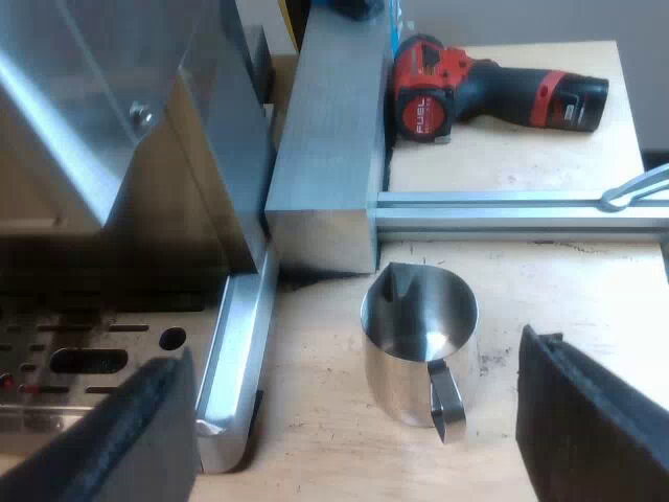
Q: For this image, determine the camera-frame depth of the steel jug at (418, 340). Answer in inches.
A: It's 17.1 in away.
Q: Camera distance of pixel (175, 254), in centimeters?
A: Depth: 46.5 cm.
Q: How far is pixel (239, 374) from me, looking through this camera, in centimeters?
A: Looks like 42.2 cm.
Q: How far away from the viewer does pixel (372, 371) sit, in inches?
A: 16.4 in or so.
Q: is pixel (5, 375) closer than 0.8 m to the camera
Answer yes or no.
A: yes
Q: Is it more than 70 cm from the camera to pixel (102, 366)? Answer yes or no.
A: no
